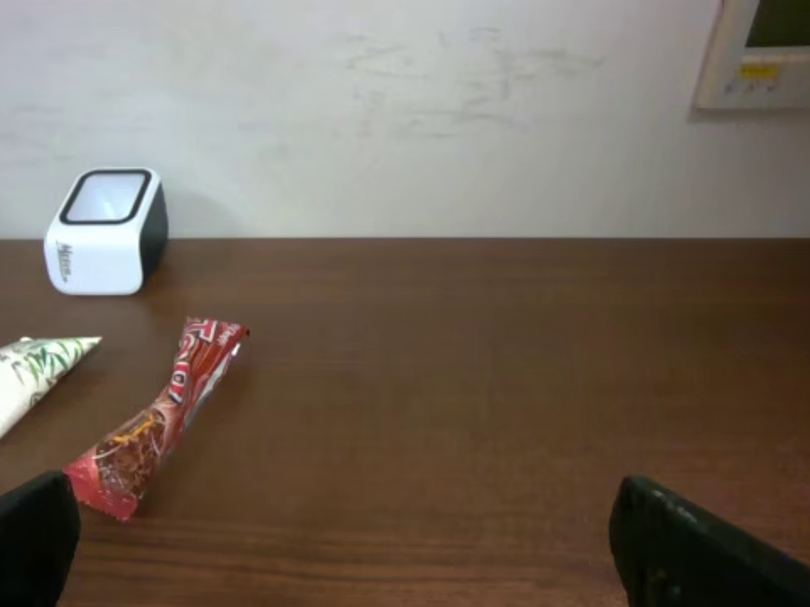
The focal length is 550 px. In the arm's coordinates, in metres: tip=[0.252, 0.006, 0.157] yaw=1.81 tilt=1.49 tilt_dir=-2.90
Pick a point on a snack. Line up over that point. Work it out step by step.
Snack: at (112, 472)
Going straight down, the gripper lands: below the image
Error right in the image ~ -0.133 m
Error up in the image ~ 0.151 m
Image right, in the arm's axes = (cos(yaw), sin(yaw)) = (cos(1.81), sin(1.81)) = (-0.237, 0.972)
Image up, in the arm's axes = (-sin(yaw), cos(yaw)) = (-0.972, -0.237)
Move = error right * image right + error up * image up = -0.133 * (-0.237, 0.972) + 0.151 * (-0.972, -0.237) = (-0.115, -0.165) m
Target = tip + move = (0.252, 0.006) + (-0.115, -0.165) = (0.137, -0.159) m
Distance to move = sqrt((-0.115)**2 + (-0.165)**2) = 0.201 m
Lined up before moving (within 0.02 m)? 0.201 >= 0.02, so no
